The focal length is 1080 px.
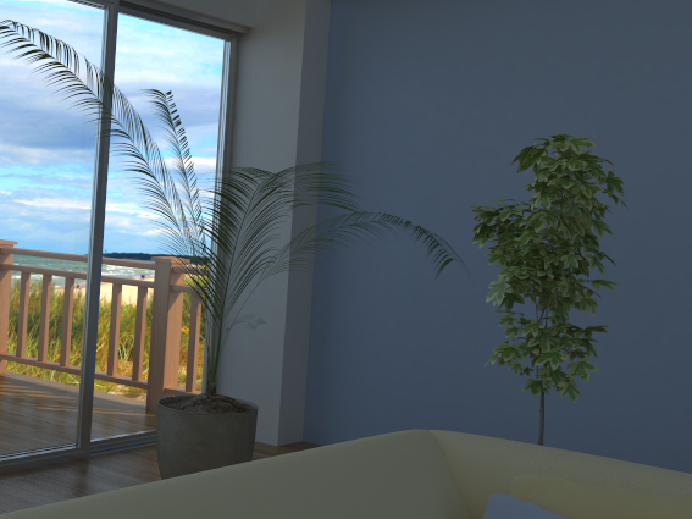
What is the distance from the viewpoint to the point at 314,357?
528cm

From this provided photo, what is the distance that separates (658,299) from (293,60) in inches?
78.4

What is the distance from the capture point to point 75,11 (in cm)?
438

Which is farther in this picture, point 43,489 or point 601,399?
point 601,399

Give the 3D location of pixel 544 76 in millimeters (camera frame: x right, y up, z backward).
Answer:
(840, 777, -4618)

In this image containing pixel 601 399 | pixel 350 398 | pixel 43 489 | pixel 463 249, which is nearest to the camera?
pixel 43 489

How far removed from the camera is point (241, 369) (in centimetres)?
528

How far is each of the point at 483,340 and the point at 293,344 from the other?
950 millimetres

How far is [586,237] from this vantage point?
11.4 feet

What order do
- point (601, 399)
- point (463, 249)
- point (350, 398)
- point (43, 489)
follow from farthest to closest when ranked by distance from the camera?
point (350, 398) → point (463, 249) → point (601, 399) → point (43, 489)

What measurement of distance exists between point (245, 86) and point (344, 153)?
601mm

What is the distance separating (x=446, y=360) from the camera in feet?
16.0

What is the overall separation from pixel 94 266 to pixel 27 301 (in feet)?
1.21

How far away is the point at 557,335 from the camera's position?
139 inches

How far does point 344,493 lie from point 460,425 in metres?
2.96

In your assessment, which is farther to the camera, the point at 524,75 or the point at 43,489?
the point at 524,75

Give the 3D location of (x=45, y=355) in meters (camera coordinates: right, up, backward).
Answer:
(-1.23, -0.40, -4.40)

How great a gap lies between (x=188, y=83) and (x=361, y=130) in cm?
85

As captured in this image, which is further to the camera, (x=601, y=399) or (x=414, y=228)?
(x=414, y=228)

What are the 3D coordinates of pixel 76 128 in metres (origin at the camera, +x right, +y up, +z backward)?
(-1.12, 0.54, -4.44)

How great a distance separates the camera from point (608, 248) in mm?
4466

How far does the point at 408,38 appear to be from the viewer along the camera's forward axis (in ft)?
16.4

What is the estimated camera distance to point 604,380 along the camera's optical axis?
448 centimetres
